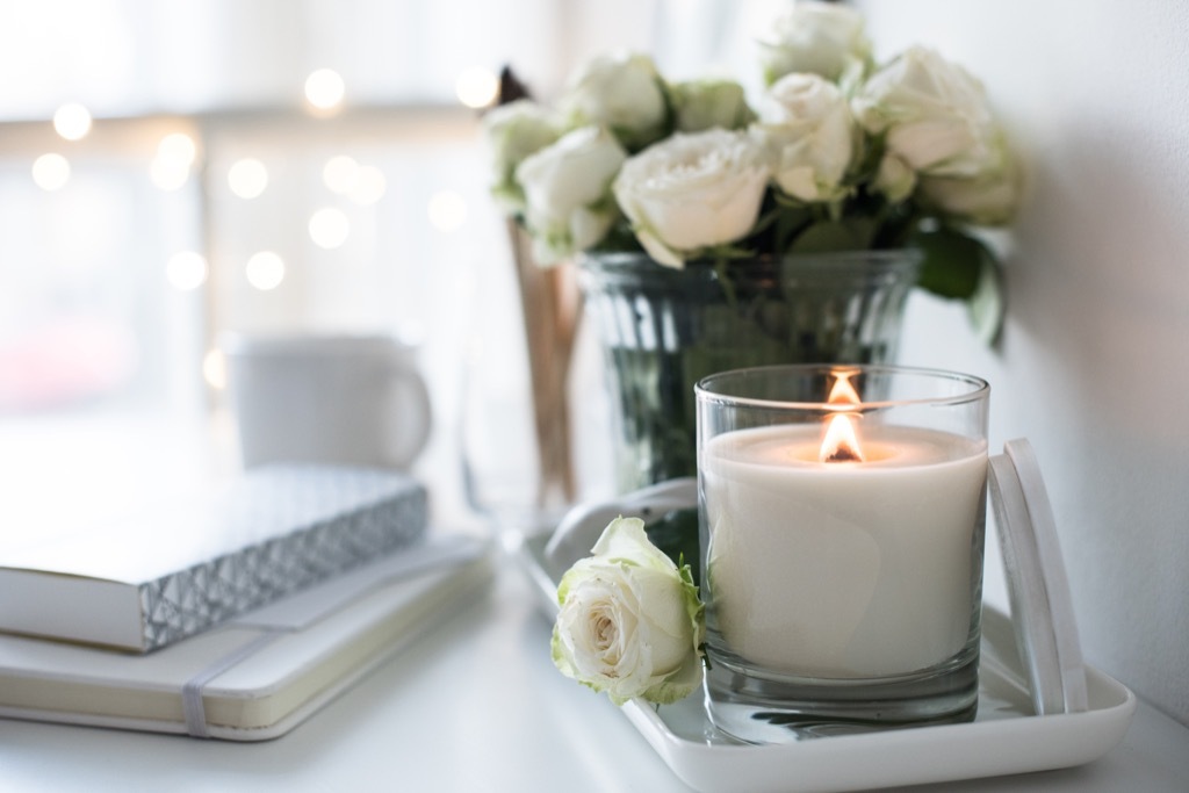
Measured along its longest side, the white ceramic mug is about one hundred five millimetres.
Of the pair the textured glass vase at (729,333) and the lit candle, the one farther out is the textured glass vase.
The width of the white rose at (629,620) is forty-eight millimetres.
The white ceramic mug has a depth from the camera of eight hundred ninety-three millimetres.
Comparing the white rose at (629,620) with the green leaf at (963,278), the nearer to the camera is the white rose.
